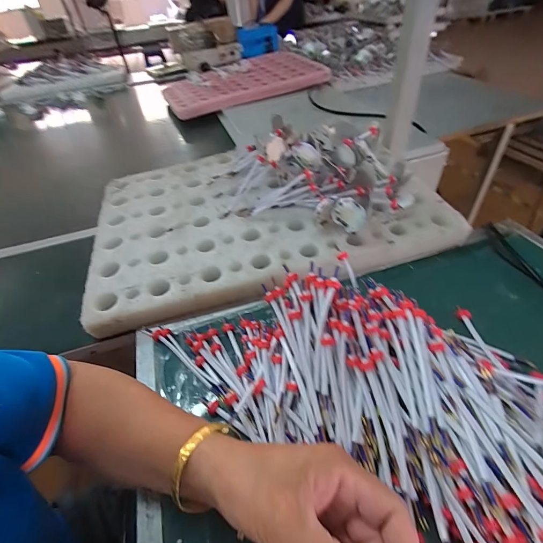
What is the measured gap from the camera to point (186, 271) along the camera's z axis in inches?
16.54

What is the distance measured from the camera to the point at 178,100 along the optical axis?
3.559 feet

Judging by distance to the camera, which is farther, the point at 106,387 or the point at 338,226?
the point at 338,226

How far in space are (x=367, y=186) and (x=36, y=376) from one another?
467mm

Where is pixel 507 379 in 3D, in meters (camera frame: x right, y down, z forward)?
(0.218, 0.100, 0.280)

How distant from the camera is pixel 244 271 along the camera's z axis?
41.0 cm

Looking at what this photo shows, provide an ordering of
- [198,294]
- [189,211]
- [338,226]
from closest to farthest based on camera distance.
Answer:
[198,294], [338,226], [189,211]

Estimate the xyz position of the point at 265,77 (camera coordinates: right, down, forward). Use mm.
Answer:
(-22, -684, 1073)

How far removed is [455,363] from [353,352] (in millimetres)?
87

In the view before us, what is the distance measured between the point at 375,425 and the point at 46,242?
60.5cm

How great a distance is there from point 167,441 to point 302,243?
30.0 cm

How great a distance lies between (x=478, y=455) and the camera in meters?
0.228

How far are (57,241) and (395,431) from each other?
609mm

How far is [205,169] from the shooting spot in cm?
61.7

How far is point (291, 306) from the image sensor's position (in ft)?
1.039

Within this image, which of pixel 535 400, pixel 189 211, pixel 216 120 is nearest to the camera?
pixel 535 400

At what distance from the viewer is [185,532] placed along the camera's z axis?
246mm

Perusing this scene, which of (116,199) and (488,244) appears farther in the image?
(116,199)

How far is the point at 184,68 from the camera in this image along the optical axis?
1.463 m

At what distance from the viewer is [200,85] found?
1108 mm

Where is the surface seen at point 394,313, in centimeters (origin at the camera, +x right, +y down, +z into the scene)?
(12.0, 4.1, 29.7)

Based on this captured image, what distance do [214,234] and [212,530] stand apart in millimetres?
352

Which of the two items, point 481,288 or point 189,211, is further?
point 189,211
